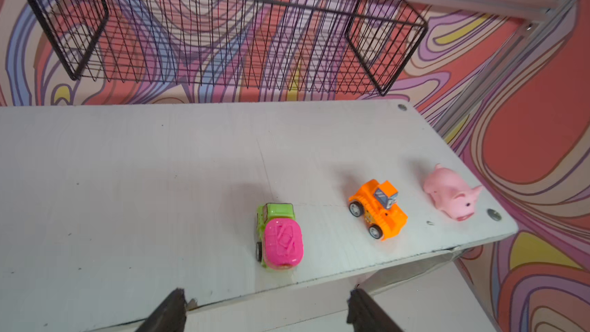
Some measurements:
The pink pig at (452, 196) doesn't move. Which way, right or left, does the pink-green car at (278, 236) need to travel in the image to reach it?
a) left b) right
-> b) right
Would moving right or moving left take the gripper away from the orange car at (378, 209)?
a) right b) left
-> b) left
